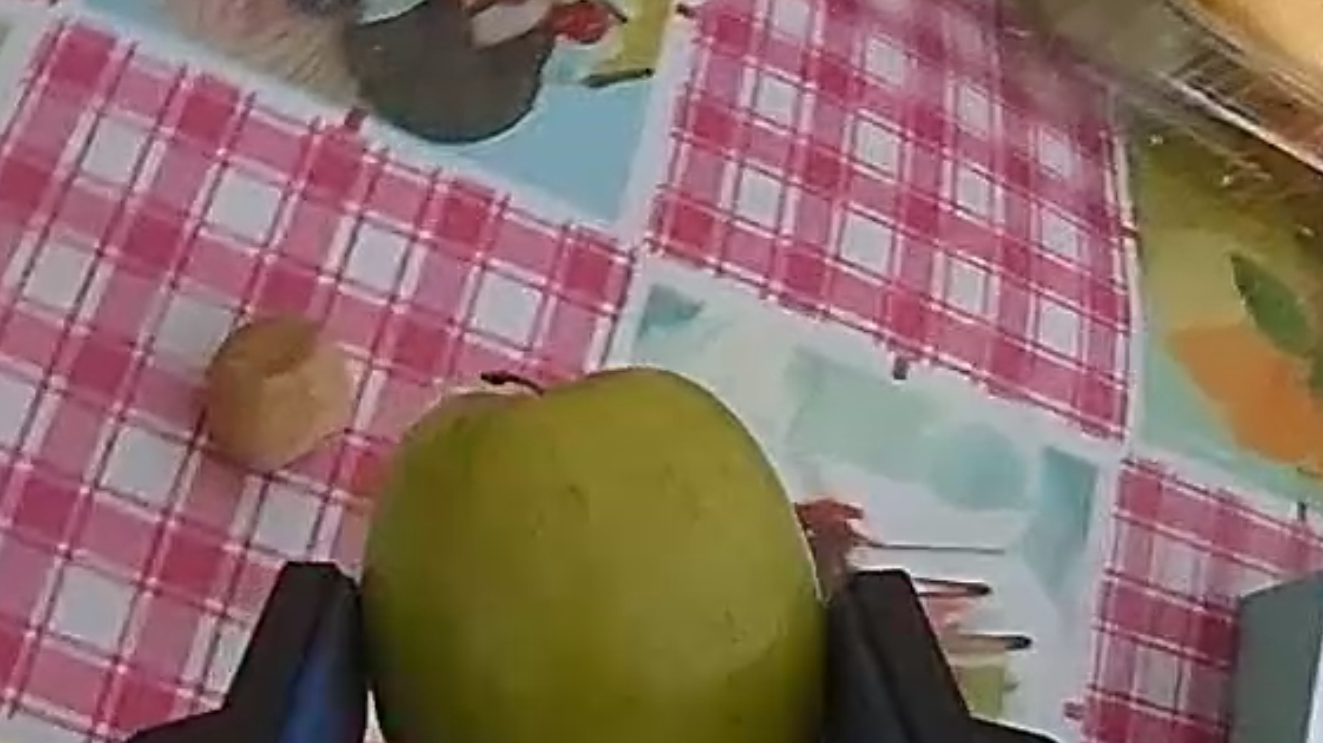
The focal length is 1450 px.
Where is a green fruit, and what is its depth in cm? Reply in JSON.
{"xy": [597, 619], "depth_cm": 10.2}
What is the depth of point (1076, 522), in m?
0.303
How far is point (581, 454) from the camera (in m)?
0.107
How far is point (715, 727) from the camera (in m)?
0.103
